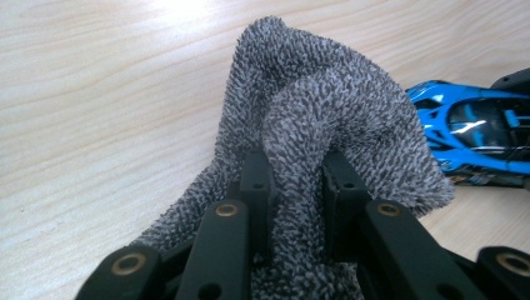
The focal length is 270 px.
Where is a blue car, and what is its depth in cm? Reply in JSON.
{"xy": [474, 118], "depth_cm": 16.8}
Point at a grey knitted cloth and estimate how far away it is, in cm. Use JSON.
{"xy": [315, 103], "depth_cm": 9.3}
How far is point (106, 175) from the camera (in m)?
0.139
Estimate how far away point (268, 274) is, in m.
0.078
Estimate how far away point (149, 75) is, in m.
0.165
